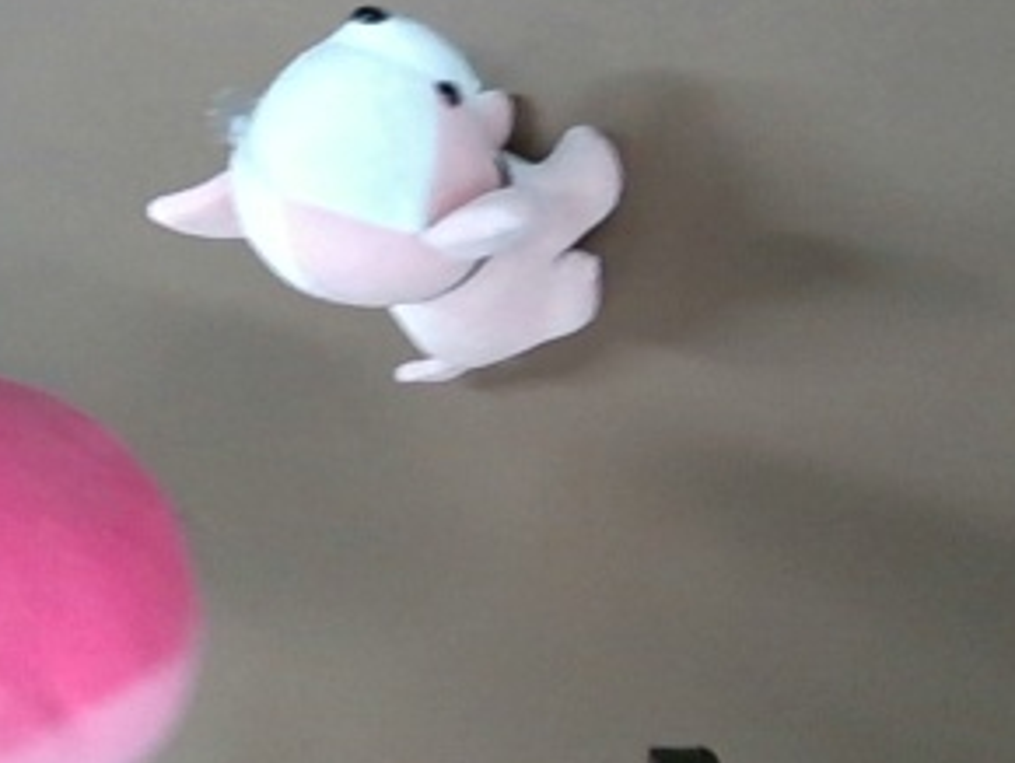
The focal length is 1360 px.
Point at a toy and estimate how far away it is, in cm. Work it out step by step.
Pixel: (376, 187)
Edges: (345, 302), (484, 87)
Apparent size = √((484 − 345)² + (302 − 87)²) = 256 px
Real size ≈ 10.1 cm
Distance from the camera = focal length × real size / apparent size = 1360 × 10.1 / 256 = 53.7 cm
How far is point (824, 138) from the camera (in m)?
0.55
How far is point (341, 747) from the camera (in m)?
0.75
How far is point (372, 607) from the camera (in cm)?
72.0
